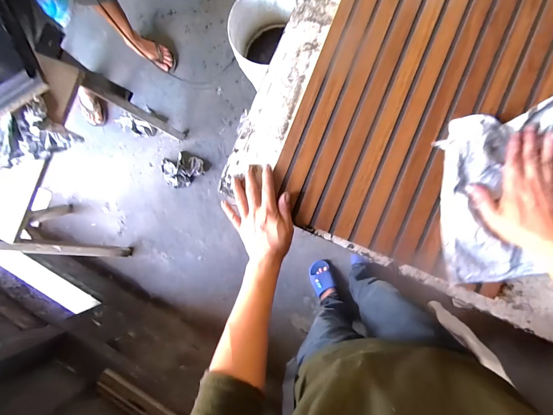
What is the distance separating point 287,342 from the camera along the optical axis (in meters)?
1.170

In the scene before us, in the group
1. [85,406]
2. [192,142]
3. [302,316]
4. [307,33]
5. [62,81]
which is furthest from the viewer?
[192,142]

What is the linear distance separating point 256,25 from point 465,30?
857 mm

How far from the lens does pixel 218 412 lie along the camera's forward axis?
269 millimetres

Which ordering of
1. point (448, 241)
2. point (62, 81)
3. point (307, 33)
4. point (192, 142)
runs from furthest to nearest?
point (192, 142), point (62, 81), point (307, 33), point (448, 241)

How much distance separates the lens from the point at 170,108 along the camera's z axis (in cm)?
138.2

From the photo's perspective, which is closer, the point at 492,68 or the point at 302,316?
the point at 492,68

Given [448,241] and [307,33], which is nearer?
[448,241]

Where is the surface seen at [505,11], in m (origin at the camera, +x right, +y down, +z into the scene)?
(0.336, -0.287, 0.398)

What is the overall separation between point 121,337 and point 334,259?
0.919m

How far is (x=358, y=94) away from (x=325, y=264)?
0.910 m

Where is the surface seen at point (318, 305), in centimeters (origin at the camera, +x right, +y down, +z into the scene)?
(18.9, 44.1, 121.7)

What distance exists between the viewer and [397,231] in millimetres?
411

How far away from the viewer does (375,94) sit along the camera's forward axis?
41.9 centimetres

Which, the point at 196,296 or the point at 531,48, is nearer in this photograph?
the point at 531,48

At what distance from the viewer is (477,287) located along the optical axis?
391 millimetres

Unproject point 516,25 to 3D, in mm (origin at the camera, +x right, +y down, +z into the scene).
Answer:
(351, -265, 397)

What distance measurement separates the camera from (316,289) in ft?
3.908

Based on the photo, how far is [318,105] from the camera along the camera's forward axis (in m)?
0.430

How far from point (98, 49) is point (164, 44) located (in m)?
0.395

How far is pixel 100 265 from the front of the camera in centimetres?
147.0

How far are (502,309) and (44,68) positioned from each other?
119.0cm

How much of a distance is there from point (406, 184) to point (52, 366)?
43.59 inches
